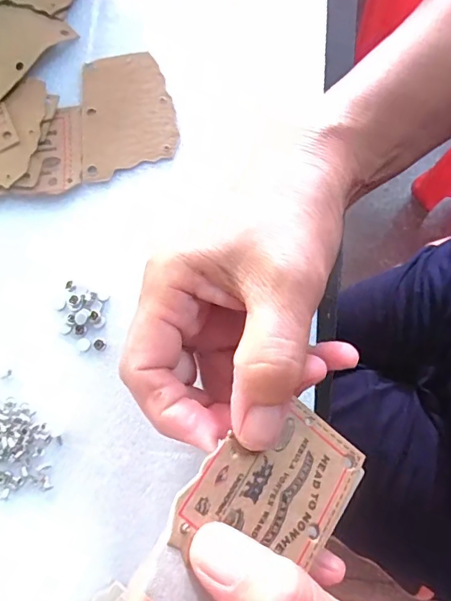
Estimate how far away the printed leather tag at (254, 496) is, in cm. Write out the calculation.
Edges: (302, 402), (185, 562)
True size ≈ 7.1 cm
Size in pixels = sqrt((302 - 185)^2 + (562 - 402)^2) = 198 px
Focal length ≈ 480 px
Distance from the camera = focal length * true size / size in pixels = 480 * 7.1 / 198 = 17.2 cm
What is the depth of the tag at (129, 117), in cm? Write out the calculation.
Edges: (109, 57), (109, 179)
True size ≈ 7.1 cm
Size in pixels = 179 - 57 = 122 px
Distance from the camera = focal length * true size / size in pixels = 480 * 7.1 / 122 = 27.9 cm
